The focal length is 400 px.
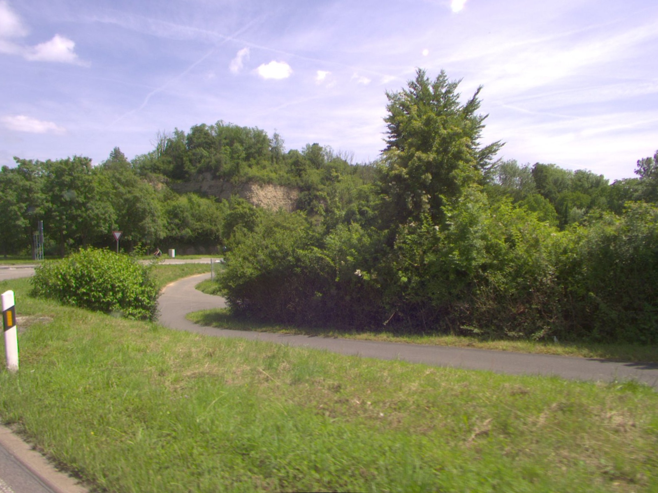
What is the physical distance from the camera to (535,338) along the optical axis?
9481 millimetres

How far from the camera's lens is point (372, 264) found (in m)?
13.2

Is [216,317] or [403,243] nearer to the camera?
[403,243]

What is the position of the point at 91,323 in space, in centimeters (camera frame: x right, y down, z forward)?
(-487, 151, 814)

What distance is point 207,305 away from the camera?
81.8ft

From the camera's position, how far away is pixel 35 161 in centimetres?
5061

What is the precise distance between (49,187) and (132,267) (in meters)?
50.4

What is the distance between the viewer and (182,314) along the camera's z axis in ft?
69.1

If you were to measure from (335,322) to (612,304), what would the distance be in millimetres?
7796

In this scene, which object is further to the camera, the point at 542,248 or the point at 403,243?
the point at 403,243

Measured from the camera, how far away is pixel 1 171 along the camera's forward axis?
49.0 metres

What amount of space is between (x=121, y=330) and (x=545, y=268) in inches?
387

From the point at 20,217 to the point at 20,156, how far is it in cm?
789

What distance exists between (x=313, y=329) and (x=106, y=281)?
6.45 m

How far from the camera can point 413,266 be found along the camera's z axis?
12721 millimetres

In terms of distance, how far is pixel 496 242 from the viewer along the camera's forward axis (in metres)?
11.5

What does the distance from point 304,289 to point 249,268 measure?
2704 millimetres

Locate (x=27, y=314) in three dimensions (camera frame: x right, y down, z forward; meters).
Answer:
(-6.61, 1.43, 8.68)

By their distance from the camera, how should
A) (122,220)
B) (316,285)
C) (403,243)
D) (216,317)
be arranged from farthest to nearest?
1. (122,220)
2. (216,317)
3. (316,285)
4. (403,243)

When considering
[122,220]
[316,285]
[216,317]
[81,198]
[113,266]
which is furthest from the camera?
[122,220]

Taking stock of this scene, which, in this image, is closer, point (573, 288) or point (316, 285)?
point (573, 288)

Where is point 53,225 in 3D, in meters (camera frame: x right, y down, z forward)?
(-33.84, -2.44, 48.91)

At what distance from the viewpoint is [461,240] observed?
11.6m
